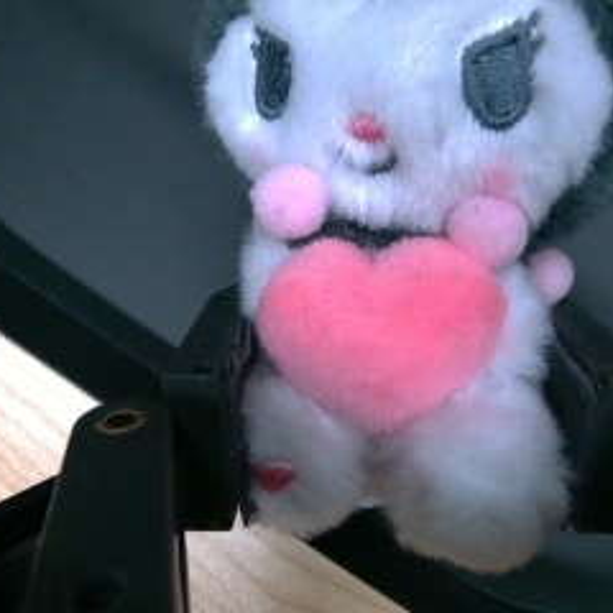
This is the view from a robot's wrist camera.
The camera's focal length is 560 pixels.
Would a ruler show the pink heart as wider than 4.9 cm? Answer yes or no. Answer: no
